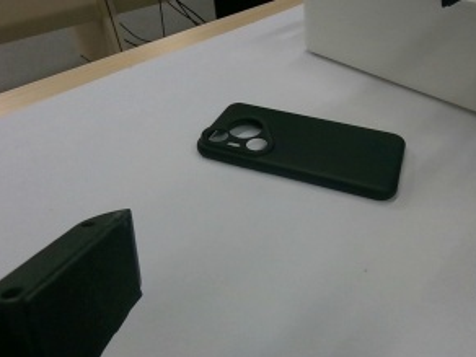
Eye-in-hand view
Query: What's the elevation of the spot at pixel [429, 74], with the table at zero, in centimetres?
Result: approx. 2.9 centimeters
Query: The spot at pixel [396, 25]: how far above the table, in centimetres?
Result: approx. 6.5 centimeters
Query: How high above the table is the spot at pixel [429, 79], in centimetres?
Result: approx. 2.4 centimeters
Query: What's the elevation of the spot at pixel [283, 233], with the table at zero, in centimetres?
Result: approx. 0.0 centimeters
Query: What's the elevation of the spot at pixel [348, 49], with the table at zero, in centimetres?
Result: approx. 2.5 centimeters
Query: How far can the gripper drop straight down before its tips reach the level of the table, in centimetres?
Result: approx. 10.2 centimeters
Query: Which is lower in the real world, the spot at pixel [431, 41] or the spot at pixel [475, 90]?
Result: the spot at pixel [475, 90]
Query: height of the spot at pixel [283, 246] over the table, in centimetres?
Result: approx. 0.0 centimeters
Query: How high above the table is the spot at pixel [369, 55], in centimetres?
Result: approx. 2.7 centimeters
